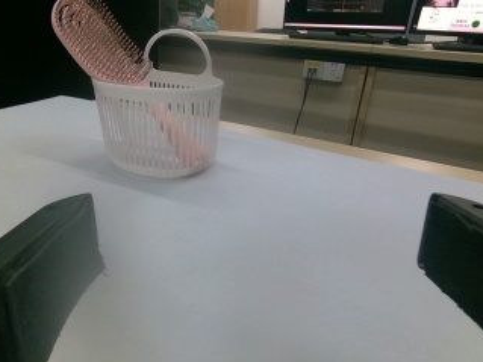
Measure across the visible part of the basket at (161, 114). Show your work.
True span ≈ 12.5 cm
Opposite edges: (100, 117), (219, 94)
Apparent span = sqrt((219 - 100)^2 + (117 - 94)^2) = 121 px
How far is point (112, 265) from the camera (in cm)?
22.7
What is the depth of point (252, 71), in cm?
156.3
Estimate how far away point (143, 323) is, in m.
0.19
